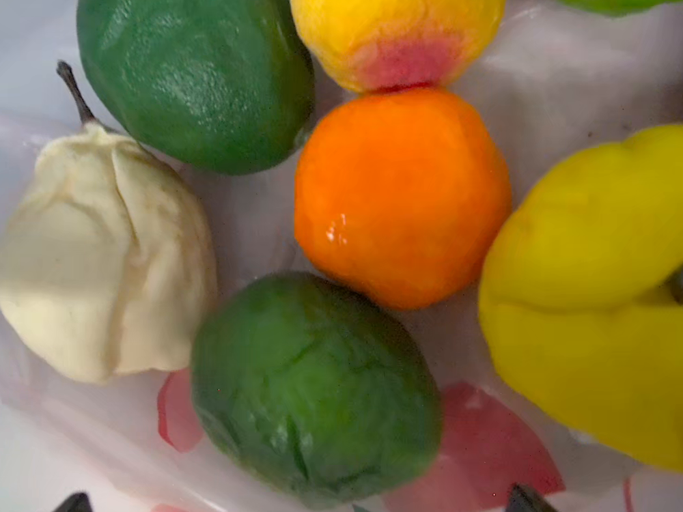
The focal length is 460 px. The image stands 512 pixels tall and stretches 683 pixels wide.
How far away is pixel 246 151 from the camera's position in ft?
0.47

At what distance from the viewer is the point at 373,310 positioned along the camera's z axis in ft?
0.45

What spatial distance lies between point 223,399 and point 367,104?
8.6 centimetres

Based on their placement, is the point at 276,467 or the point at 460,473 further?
the point at 460,473

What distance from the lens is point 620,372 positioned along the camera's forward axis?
0.10m

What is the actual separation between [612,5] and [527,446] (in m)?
0.12

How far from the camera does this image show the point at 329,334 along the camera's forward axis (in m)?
0.12

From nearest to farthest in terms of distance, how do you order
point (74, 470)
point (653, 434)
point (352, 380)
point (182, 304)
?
point (653, 434)
point (352, 380)
point (182, 304)
point (74, 470)

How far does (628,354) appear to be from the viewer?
0.10 metres

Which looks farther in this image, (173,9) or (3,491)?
(3,491)

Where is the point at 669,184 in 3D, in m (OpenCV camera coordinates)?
(0.062, -0.013, 0.095)

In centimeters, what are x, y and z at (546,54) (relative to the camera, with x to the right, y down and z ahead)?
(6.4, -6.0, 15.4)

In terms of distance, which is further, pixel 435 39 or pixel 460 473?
pixel 460 473

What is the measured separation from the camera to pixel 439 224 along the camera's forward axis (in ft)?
0.41

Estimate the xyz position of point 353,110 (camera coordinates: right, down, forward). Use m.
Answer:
(0.003, -0.038, 0.130)

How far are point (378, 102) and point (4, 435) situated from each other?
23.5cm

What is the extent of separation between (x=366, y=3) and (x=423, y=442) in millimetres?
110

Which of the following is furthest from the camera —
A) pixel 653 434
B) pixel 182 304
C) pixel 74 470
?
pixel 74 470

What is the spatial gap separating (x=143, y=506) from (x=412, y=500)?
0.11 m

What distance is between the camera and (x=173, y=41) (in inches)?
5.05

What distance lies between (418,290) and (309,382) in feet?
0.12

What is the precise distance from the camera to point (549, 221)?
10.3 cm

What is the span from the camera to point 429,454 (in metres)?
0.13
